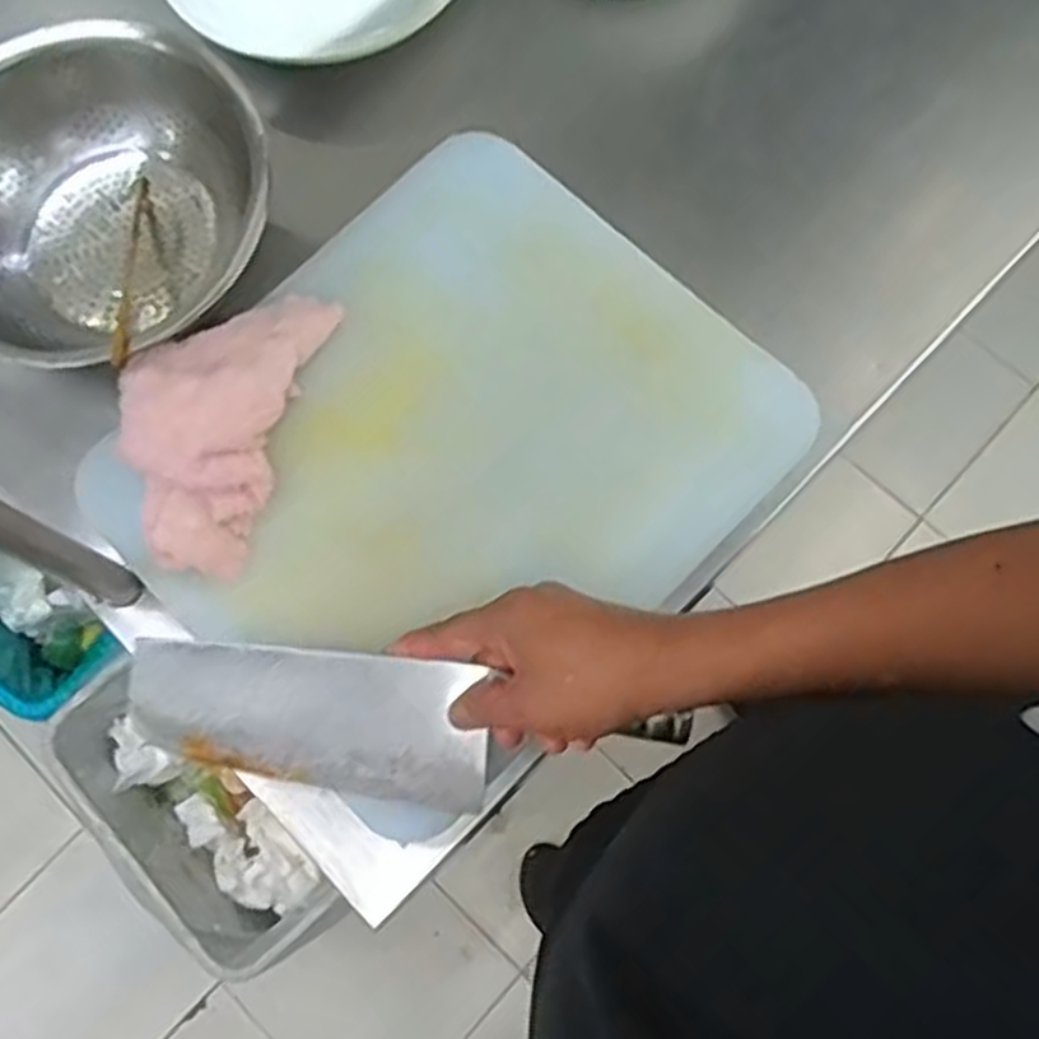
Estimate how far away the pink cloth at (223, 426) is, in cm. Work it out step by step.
Opposite edges: (287, 297), (176, 570)
Physical size ~ 18.7 cm
Size in the image = sqrt((287 - 176)**2 + (570 - 297)**2) = 295 px
Focal length ~ 970 px
Distance from the camera = focal length * physical size / size in the image = 970 * 18.7 / 295 = 61.5 cm
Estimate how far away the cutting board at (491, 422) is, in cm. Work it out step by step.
Opposite edges: (205, 639), (645, 255)
Physical size ~ 38.6 cm
Size in the image = sqrt((645 - 205)**2 + (639 - 255)**2) = 584 px
Distance from the camera = focal length * physical size / size in the image = 970 * 38.6 / 584 = 64.1 cm
